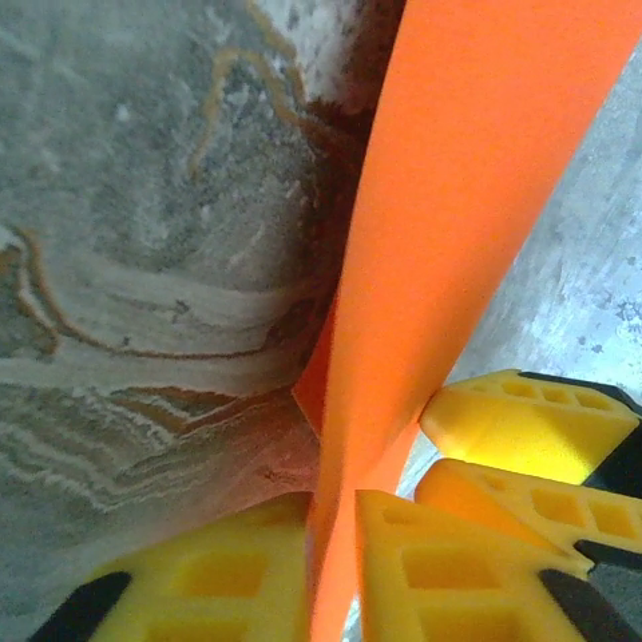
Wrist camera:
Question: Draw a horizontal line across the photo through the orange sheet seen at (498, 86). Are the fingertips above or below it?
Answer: below

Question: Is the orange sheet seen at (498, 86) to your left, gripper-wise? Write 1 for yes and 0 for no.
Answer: 0

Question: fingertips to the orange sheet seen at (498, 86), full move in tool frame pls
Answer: 0.027 m right; 0.070 m up; 0.024 m forward

